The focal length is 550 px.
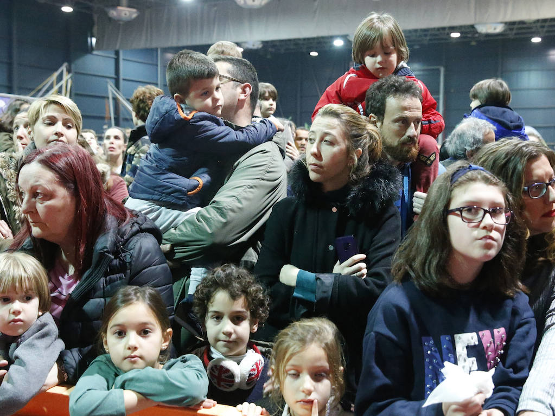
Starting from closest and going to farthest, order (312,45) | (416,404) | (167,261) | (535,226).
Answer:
(416,404) → (535,226) → (167,261) → (312,45)

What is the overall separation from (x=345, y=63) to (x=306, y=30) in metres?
8.05

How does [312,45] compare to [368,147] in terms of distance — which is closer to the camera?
[368,147]

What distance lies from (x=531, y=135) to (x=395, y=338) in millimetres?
3513

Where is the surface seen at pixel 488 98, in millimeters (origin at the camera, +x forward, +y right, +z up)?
(3515, 1381, 713)

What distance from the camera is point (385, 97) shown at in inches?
88.3

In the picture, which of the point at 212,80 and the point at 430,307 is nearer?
the point at 430,307

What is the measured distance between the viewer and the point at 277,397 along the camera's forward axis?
1.80 metres

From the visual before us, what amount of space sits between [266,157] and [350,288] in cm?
80

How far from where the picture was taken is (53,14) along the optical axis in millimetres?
17447

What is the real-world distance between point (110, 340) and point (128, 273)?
9.8 inches

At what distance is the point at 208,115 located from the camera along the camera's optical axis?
7.75ft

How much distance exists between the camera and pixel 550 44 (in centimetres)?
1814

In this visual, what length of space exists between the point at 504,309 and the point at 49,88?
17013mm

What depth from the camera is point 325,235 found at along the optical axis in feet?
6.45

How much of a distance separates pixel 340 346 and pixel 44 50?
58.2 ft

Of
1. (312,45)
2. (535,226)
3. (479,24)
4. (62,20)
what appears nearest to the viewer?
(535,226)

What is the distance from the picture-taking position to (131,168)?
406cm

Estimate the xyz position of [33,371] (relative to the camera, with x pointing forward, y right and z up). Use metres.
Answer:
(1.66, -0.72, -0.49)

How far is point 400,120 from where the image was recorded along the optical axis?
2200 millimetres

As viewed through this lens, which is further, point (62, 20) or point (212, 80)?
point (62, 20)

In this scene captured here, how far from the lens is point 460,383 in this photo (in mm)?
1302

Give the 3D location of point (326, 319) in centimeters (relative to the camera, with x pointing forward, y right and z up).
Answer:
(182, 16, -37)
